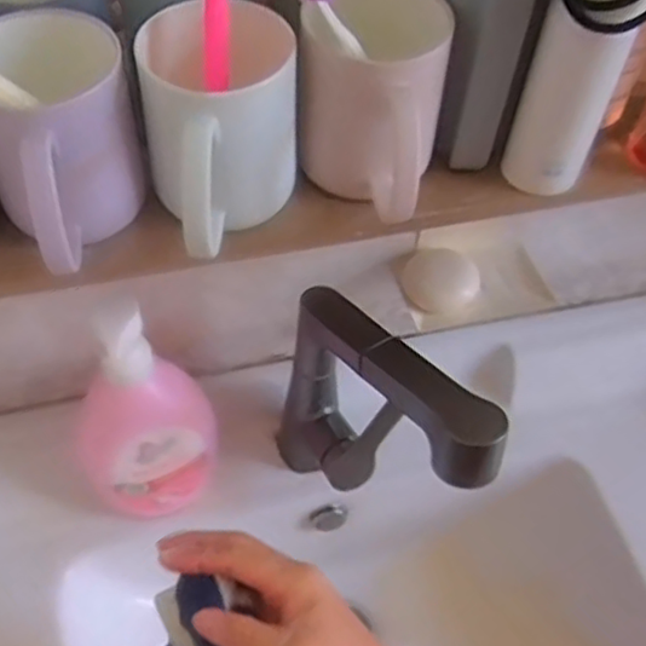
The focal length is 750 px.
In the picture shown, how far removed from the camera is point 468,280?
24.47 inches

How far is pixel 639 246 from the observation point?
726 mm

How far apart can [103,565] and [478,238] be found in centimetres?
41.8

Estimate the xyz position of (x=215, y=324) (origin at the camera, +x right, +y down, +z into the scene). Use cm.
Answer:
(-9.1, 0.4, 63.9)

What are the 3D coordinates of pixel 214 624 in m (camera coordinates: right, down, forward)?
(-0.055, 0.153, 0.360)

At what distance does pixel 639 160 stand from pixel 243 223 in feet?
0.831

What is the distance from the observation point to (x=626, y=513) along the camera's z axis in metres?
0.673

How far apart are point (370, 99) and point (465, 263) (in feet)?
0.798

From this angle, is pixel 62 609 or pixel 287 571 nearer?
pixel 287 571

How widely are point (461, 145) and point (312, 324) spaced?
15.8 cm

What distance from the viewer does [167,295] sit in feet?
2.009

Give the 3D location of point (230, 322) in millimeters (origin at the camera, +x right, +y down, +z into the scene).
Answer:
(-79, 2, 641)

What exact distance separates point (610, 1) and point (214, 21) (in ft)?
0.623

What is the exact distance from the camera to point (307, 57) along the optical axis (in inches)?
16.49

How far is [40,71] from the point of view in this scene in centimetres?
41.5

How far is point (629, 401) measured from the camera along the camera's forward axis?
0.728 meters

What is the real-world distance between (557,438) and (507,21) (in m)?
0.416

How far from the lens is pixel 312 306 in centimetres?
54.9

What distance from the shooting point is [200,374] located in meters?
0.690
